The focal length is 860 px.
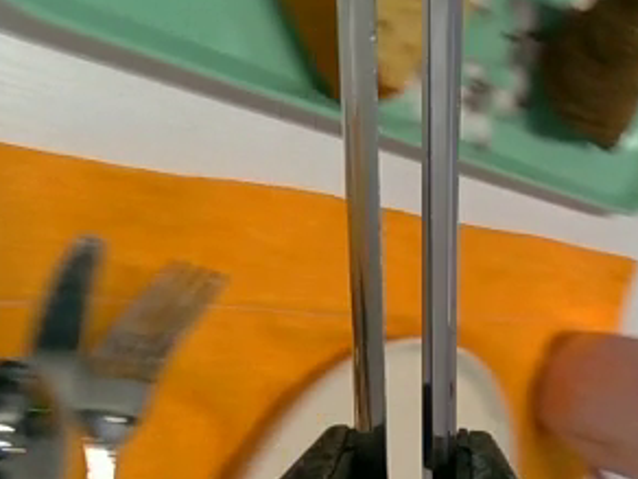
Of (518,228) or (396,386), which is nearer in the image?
(396,386)

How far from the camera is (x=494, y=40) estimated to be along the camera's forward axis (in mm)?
404

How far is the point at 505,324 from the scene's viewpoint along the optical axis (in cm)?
43.8

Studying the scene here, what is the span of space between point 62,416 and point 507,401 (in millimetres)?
257

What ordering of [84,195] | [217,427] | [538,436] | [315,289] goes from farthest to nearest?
[538,436] → [315,289] → [217,427] → [84,195]

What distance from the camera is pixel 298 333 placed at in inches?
13.02

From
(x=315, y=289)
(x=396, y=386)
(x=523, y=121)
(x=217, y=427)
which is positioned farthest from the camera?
(x=523, y=121)

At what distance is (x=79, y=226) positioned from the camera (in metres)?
0.268

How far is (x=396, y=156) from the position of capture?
1.214ft

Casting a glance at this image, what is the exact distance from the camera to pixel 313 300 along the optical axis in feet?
1.095

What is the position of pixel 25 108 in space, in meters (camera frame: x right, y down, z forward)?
(-0.080, -0.035, 0.257)

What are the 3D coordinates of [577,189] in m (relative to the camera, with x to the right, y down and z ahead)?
(0.146, -0.029, 0.477)

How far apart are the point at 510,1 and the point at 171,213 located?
20.8cm

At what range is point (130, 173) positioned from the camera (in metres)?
0.278

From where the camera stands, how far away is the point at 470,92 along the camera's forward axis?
15.58 inches

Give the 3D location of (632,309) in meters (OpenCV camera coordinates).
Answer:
(0.211, 0.046, 0.555)

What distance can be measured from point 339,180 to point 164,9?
0.313ft

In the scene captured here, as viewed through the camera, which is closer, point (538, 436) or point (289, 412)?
point (289, 412)

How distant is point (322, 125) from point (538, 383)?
21.9 centimetres

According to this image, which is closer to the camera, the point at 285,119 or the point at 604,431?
the point at 285,119

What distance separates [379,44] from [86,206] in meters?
0.117

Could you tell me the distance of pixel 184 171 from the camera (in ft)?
0.968

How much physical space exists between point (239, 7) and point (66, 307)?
0.372 ft
